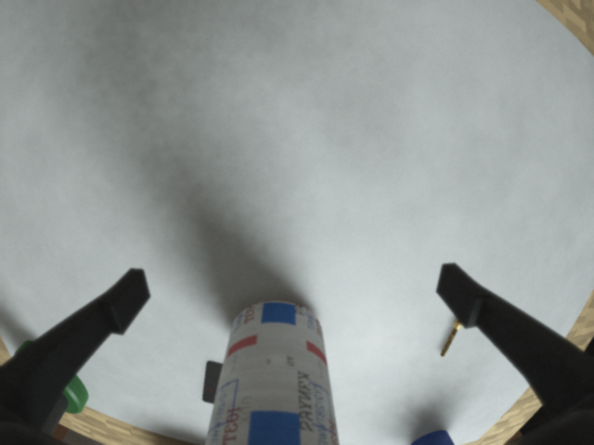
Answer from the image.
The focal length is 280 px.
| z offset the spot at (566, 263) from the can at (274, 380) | 6.0cm |
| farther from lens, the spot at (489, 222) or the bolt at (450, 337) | the bolt at (450, 337) |
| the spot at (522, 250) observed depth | 14.8cm |
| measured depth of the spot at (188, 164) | 12.5cm |
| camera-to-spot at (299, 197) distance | 13.2cm |
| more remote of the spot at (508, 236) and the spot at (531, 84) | the spot at (508, 236) |
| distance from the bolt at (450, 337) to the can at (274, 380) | 13.4cm |
